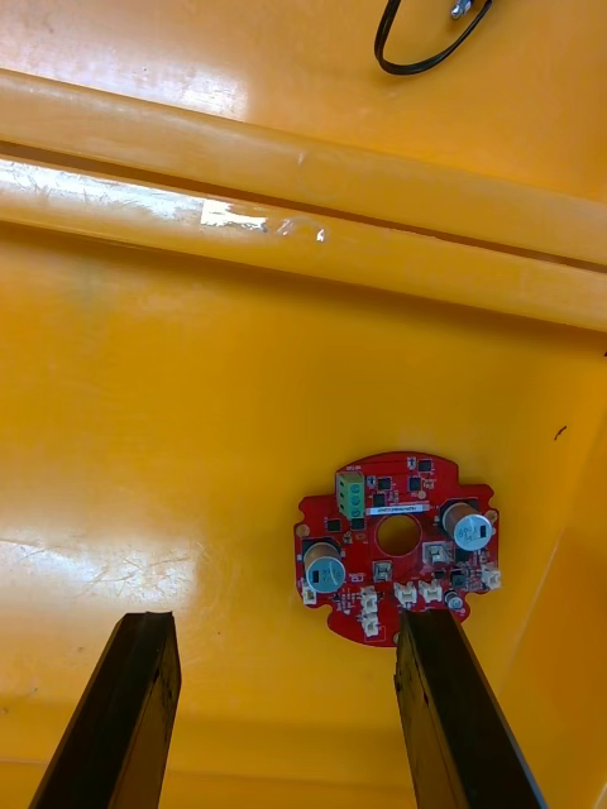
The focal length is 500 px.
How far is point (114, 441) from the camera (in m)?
0.205
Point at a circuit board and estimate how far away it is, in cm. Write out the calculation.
Location: (396, 545)
Edges: (295, 551), (497, 547)
Size in the image = √((497 − 295)² + (551 − 547)²) = 202 px
Actual size ≈ 9.1 cm
Depth = focal length × actual size / size in the image = 500 × 9.1 / 202 = 22.5 cm
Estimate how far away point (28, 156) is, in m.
0.117
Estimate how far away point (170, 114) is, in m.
0.116
